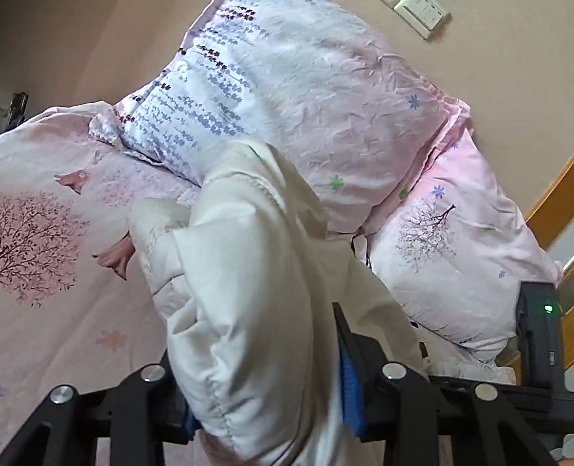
Can you estimate how far point 384,210 is from point 223,261? [inches] A rough figure will do. Answer in JSON.
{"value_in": 20}
Give me the range from the camera to point 373,175. [inches] A rough figure will do. Answer in JSON.
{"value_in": 19}
Tell me the distance from the camera to point 299,395. [inches] A rough figure will do. Answer in JSON.
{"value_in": 3}
Report the depth value at point 61,342. [inches] A rough figure will do. Answer in JSON.
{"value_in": 7}
How far is point 384,210 from where the picture was taken? [inches] A rough figure will do. Answer in JSON.
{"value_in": 22}
2 inches — is point 223,261 closer than that to the camera? Answer in JSON.
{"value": false}
Please compute the straight-line distance between point 299,395 and point 143,378. [inches] A rough figure will do. Answer in JSON.
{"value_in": 2}
